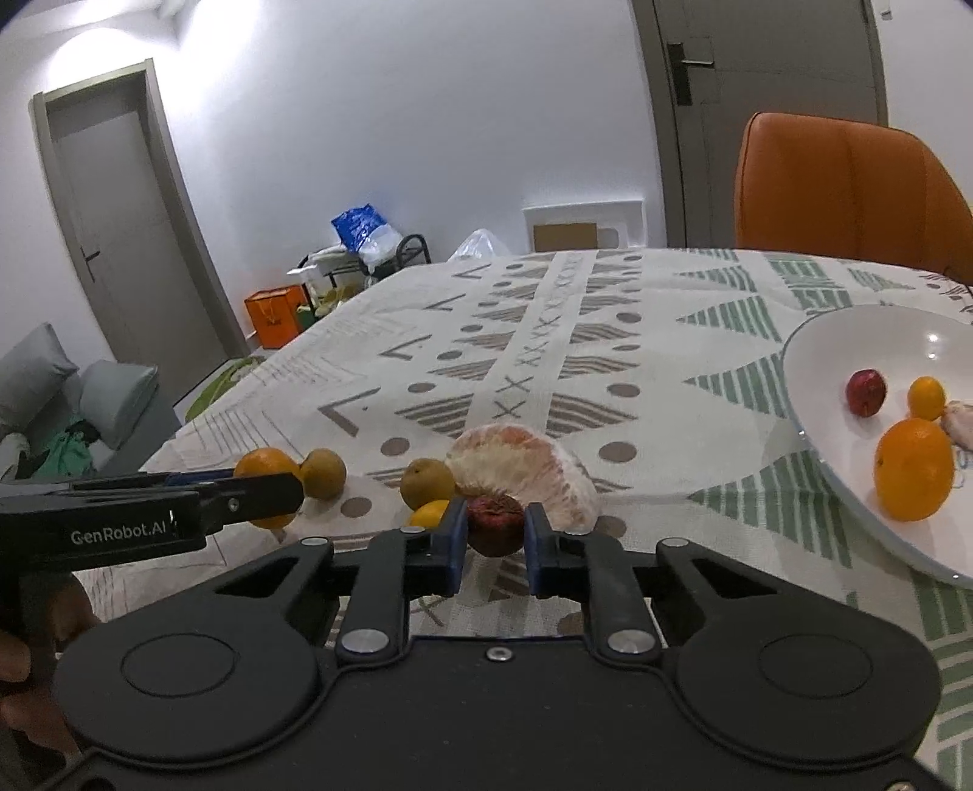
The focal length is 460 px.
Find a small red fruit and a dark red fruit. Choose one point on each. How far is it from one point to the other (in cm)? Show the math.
Small red fruit: at (866, 388), depth ~ 17.7 cm
Dark red fruit: at (494, 520), depth ~ 13.1 cm
Offset across the image ~ 19.5 cm
Depth offset = 17.7 - 13.1 = 4.6 cm
Distance = sqrt(offset across the image**2 + depth offset**2) = sqrt(19.5**2 + 4.6**2) = 20.0 cm
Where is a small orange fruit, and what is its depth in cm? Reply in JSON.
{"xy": [265, 460], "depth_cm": 18.9}
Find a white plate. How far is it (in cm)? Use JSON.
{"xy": [843, 330], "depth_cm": 20.4}
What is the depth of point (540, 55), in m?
1.250
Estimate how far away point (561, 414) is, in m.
0.244
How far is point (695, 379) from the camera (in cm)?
24.5
